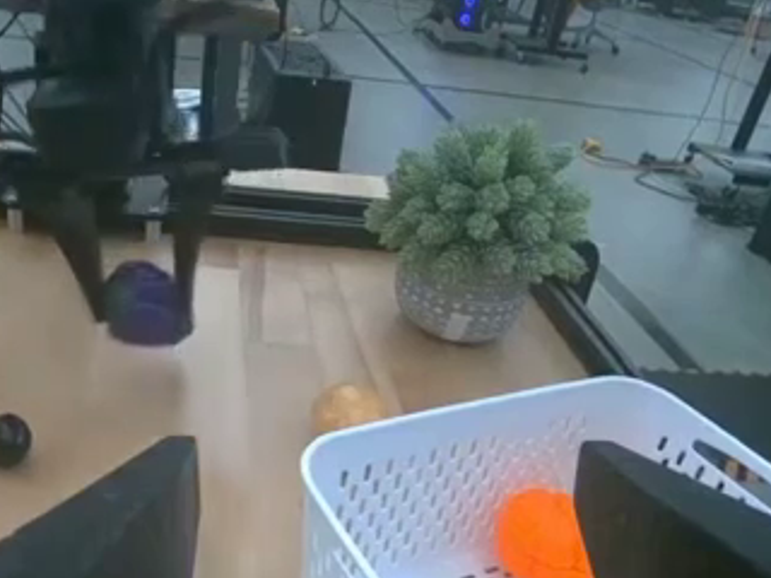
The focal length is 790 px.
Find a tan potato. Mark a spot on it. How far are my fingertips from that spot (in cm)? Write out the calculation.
Where the fingertips would meet: pixel (388, 497), depth ≈ 10.9 cm
Tan potato: pixel (352, 405), depth ≈ 42.5 cm
Forward = object depth − fingertip depth = 42.5 − 10.9 = 31.6 cm
Right of the fingertips ≈ 1.1 cm
Down from the fingertips ≈ 0.4 cm
Total distance = √(forward² + right² + down²) = √(31.6² + 1.1² + 0.4²) = 31.6 cm
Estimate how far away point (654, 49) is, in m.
4.880
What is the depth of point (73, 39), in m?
0.343
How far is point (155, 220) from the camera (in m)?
0.632
